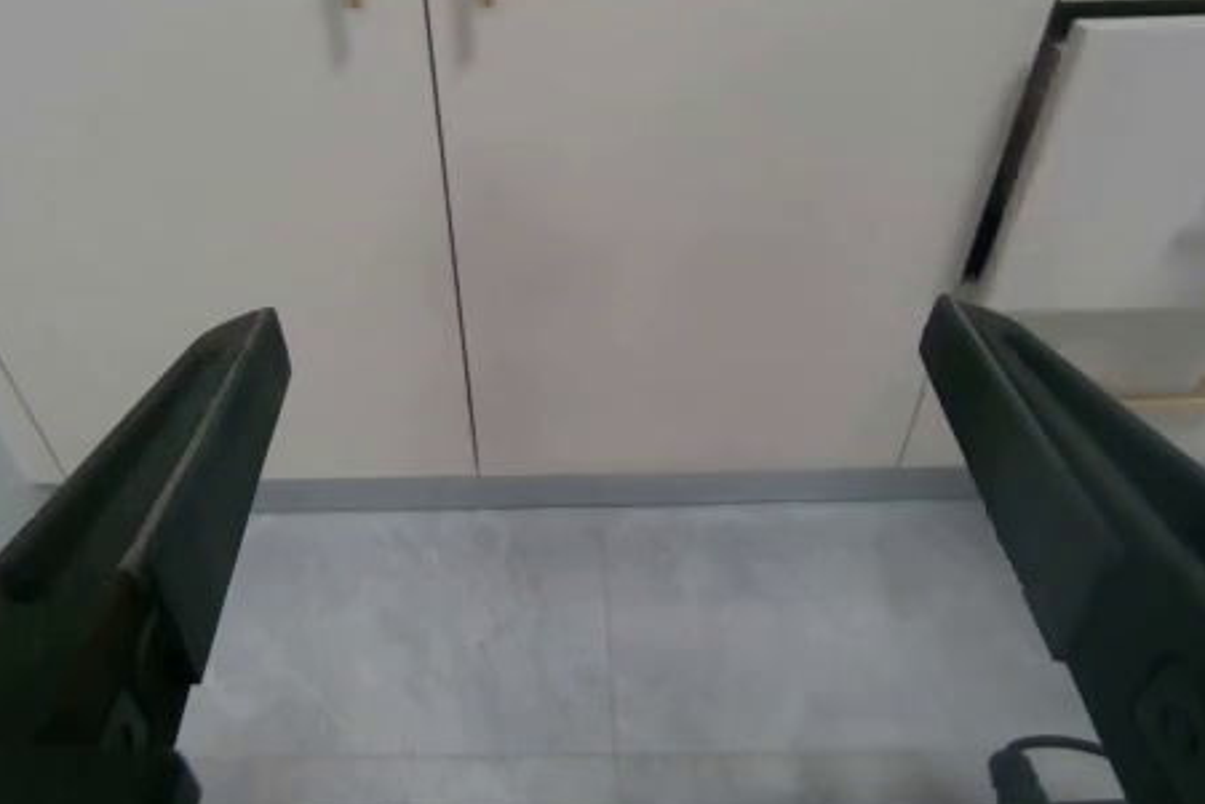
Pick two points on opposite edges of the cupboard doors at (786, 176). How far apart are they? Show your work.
True size ≈ 40.7 cm
Endpoints: (450, 176), (984, 176)
Apparent size = 984 − 450 = 534 px
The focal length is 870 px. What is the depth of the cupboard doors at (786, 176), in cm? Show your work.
Depth = focal length × true size / apparent size = 870 × 40.7 / 534 = 66.3 cm
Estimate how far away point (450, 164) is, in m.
0.641
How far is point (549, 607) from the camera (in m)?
0.875
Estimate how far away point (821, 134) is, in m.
0.631
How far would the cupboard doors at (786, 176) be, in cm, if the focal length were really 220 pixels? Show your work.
Depth = focal length × true size / apparent size = 220 × 40.7 / 534 = 16.8 cm
